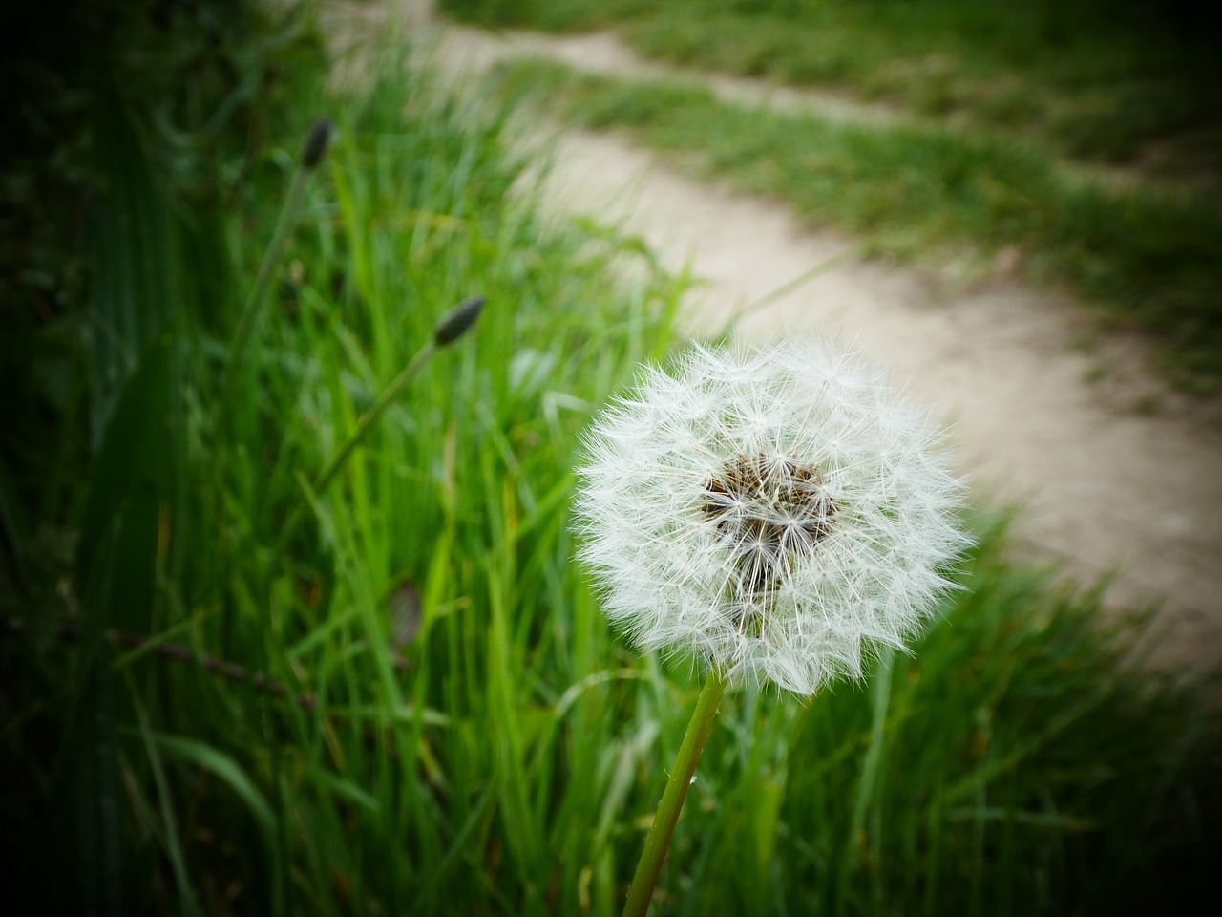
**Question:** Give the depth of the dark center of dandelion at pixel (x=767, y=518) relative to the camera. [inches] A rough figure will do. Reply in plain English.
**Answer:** Relative to the camera, the dark center of dandelion at pixel (x=767, y=518) sits at a depth of 4 in.

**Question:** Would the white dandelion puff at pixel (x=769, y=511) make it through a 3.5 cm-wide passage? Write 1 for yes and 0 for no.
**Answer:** 0

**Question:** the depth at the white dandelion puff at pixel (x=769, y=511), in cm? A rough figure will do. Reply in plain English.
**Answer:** From the lens, the white dandelion puff at pixel (x=769, y=511) is about 12 cm away.

